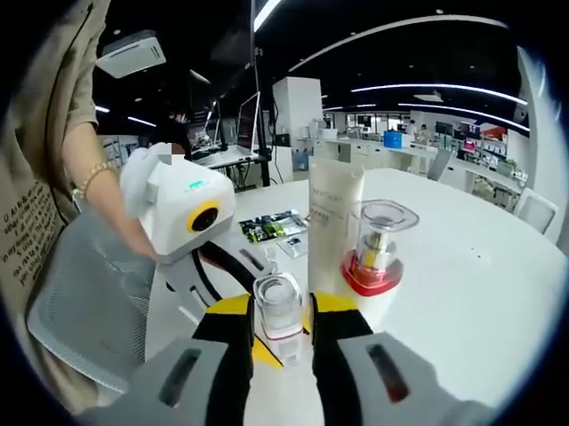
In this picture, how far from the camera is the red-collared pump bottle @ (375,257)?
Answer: 9.9 cm.
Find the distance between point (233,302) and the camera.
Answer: 9.7 cm.
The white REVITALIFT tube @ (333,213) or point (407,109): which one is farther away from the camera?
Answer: Point (407,109).
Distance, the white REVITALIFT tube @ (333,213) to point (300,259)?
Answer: 20.1 cm.
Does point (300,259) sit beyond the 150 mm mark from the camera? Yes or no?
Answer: Yes.
